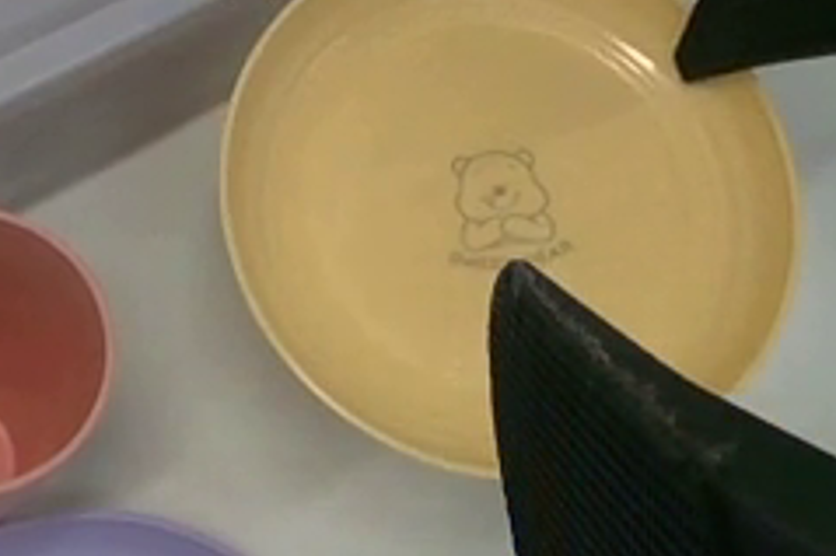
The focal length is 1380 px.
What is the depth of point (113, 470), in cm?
51.1
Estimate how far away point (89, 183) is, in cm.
56.8
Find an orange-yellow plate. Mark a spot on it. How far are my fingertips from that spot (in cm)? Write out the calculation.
Where the fingertips would meet: pixel (163, 282), depth ≈ 14.9 cm
Orange-yellow plate: pixel (466, 106), depth ≈ 49.8 cm
Ahead = object depth - fingertip depth = 49.8 - 14.9 = 34.9 cm
Right of the fingertips ≈ 9.5 cm
Down from the fingertips ≈ -2.4 cm
Distance = sqrt(ahead^2 + right^2 + down^2) = sqrt(34.9^2 + 9.5^2 + (-2.4)^2) = 36.2 cm
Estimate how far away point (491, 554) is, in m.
0.531
